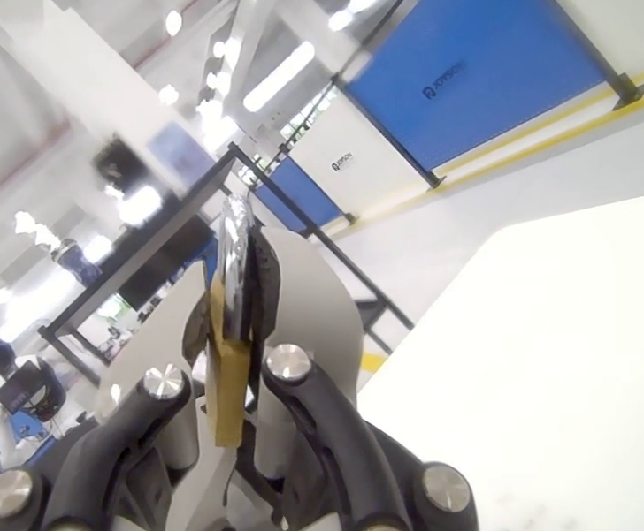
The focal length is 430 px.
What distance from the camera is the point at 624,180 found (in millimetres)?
1755

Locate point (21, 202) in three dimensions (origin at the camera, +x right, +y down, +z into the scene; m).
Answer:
(-3.607, -0.780, 4.626)

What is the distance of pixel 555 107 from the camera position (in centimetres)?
252.7

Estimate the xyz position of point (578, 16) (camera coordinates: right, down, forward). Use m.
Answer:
(1.158, -1.130, 2.079)

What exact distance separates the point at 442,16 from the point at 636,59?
0.947 metres

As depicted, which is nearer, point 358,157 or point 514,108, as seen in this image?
point 514,108

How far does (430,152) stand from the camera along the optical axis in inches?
132.86

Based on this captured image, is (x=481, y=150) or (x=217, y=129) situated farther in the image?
(x=217, y=129)

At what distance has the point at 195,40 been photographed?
4841 millimetres

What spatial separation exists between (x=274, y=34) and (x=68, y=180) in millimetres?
3312

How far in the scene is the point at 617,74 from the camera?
85.23 inches

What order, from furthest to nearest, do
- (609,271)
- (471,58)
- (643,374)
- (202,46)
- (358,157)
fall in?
(202,46) > (358,157) > (471,58) > (609,271) > (643,374)

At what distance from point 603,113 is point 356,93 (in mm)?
1628

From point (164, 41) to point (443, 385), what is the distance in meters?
5.196

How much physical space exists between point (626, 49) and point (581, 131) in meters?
0.390

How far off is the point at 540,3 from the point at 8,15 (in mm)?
2960

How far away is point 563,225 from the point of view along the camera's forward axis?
1.966 ft

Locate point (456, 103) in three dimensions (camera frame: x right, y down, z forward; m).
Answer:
(0.848, -1.031, 2.878)

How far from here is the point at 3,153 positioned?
3.988 metres

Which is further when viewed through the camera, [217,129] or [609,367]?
[217,129]

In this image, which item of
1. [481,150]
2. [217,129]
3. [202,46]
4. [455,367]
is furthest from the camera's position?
[217,129]

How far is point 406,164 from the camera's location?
3546 millimetres

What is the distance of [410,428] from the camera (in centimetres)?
49.8
